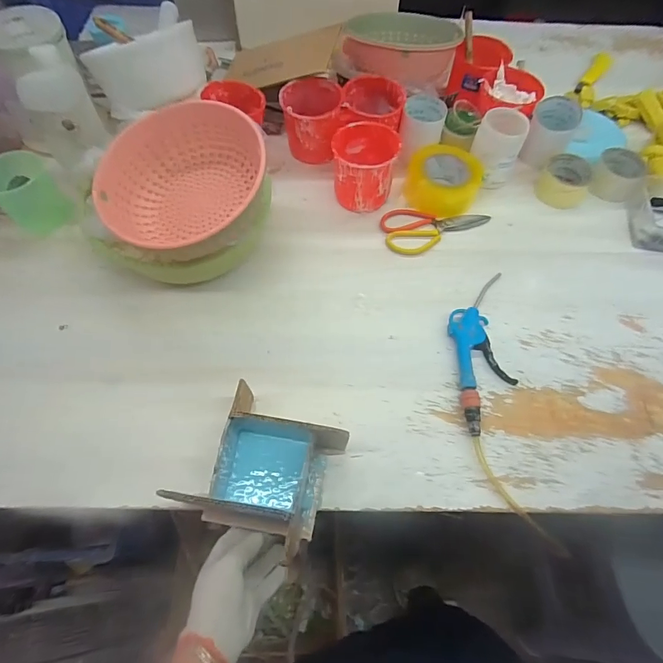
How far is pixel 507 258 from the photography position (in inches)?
28.66

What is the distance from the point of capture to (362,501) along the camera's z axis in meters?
0.560

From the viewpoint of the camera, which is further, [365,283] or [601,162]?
[601,162]

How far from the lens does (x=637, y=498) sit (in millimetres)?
563

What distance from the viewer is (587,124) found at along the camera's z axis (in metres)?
0.905

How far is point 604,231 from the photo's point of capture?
770 mm

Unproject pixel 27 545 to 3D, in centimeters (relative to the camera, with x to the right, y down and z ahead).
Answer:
(-75.0, 52.6, 103.1)

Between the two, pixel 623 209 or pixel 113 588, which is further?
pixel 113 588

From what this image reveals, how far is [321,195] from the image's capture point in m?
0.812

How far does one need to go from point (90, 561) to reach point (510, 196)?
3.818 feet

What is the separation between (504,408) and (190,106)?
0.635 m

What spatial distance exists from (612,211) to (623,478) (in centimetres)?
49.6

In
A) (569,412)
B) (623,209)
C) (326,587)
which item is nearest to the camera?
(569,412)

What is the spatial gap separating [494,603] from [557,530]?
39.9 centimetres

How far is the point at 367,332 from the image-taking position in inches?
27.19

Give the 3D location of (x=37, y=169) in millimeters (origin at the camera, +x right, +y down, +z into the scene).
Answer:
(-507, -279, 722)

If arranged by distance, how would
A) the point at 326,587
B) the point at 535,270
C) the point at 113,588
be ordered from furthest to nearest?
1. the point at 326,587
2. the point at 113,588
3. the point at 535,270

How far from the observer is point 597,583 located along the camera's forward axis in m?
0.857

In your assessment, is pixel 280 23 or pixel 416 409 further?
pixel 280 23

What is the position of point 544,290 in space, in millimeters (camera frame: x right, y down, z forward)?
(351, -68, 690)

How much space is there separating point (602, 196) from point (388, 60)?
19.58 inches

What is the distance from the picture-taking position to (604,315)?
69.0 centimetres

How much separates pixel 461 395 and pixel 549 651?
34.67 inches
